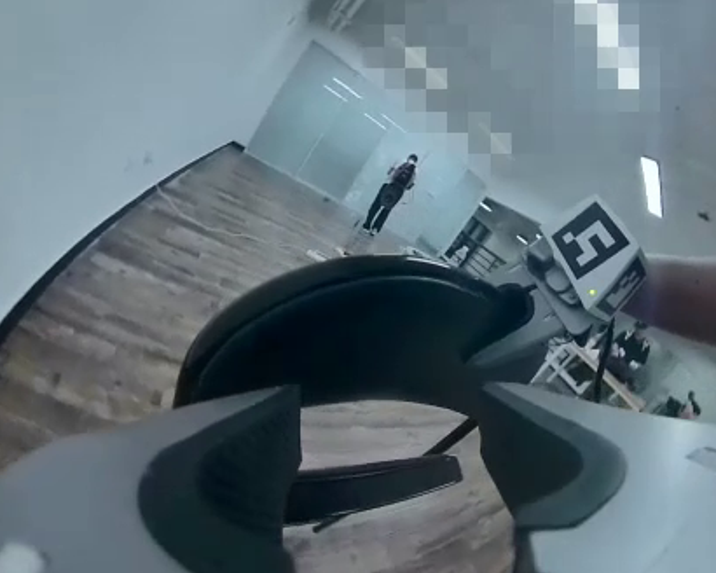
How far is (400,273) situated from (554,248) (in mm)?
141

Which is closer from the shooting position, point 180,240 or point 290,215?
point 180,240

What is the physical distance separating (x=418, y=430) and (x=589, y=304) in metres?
1.485

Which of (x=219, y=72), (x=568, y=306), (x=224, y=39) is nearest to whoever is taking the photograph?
(x=568, y=306)

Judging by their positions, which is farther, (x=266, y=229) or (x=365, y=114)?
(x=365, y=114)

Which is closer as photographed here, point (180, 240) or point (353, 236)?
point (180, 240)

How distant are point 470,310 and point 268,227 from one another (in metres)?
2.543

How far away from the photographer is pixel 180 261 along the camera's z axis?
4.761 ft

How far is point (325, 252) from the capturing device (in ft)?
9.234

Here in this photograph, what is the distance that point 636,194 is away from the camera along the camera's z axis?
277.2cm

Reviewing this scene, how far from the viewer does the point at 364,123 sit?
165.94 inches

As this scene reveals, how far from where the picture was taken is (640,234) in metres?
2.830

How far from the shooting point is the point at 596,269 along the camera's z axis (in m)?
0.160

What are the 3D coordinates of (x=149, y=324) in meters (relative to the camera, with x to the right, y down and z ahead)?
(-0.917, 0.181, 1.035)

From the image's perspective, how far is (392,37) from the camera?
3.379 metres

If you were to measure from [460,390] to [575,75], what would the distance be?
407.8 centimetres

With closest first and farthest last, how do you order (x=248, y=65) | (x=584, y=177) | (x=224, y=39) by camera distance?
(x=224, y=39) < (x=248, y=65) < (x=584, y=177)

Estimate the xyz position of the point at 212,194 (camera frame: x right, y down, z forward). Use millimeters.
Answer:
(-1426, -851, 2341)

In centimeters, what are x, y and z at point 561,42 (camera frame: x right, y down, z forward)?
(223.1, -273.5, 171.0)

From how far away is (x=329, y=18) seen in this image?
2.898 m

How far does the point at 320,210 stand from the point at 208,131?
1973 millimetres

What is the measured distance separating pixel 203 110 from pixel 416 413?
2.795 m

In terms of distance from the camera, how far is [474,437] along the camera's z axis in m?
1.545
